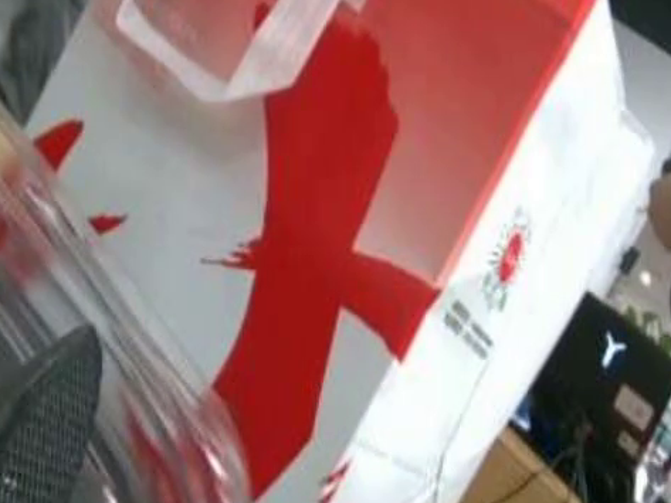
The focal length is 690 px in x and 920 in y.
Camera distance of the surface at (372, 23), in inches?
13.0 in, roughly.
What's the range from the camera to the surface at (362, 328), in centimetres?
Around 31.7 cm.
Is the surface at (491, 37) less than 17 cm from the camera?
Nope
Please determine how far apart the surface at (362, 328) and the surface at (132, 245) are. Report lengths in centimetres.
About 14.1 cm, straight-line.
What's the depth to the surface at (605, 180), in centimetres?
Looks like 40.6 cm.
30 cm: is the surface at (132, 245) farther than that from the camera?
Yep
